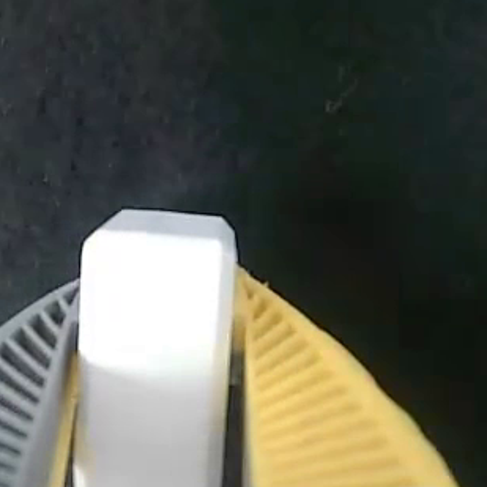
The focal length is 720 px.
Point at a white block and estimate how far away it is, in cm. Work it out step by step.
Pixel: (155, 402)
Edge pixels: (80, 389), (227, 399)
Size in the image = sqrt((227 - 80)^2 + (399 - 389)^2) = 147 px
True size: about 2.2 cm
Distance from the camera = focal length * true size / size in the image = 720 * 2.2 / 147 = 10.8 cm
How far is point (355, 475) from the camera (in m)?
0.084
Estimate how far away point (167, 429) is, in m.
0.104
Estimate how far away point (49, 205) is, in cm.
13.9
